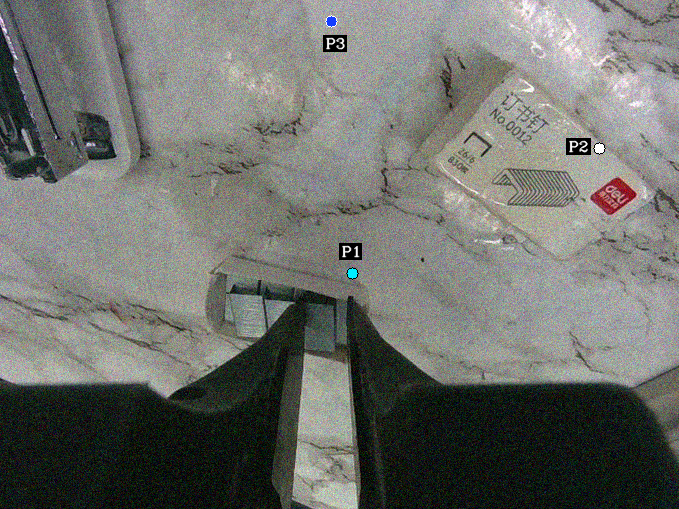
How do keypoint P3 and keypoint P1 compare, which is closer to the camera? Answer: Keypoint P3
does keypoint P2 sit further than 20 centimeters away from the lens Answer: No
